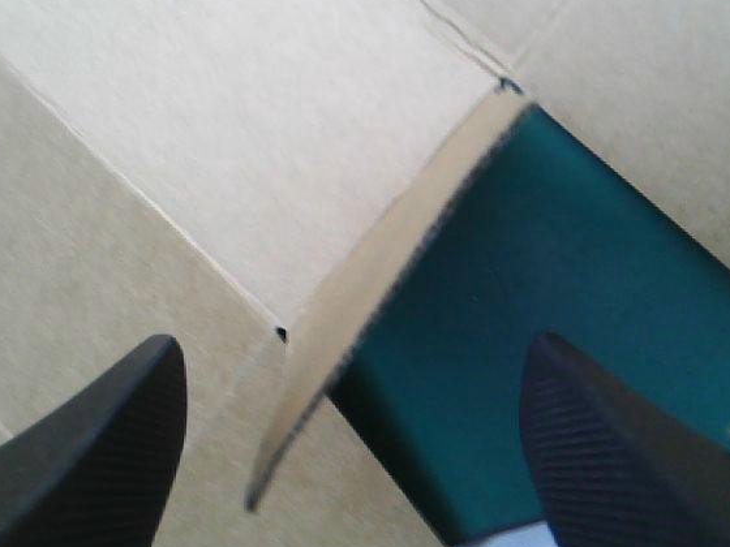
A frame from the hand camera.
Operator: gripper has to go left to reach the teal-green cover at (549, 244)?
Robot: no
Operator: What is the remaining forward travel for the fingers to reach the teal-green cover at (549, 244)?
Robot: approximately 57 mm
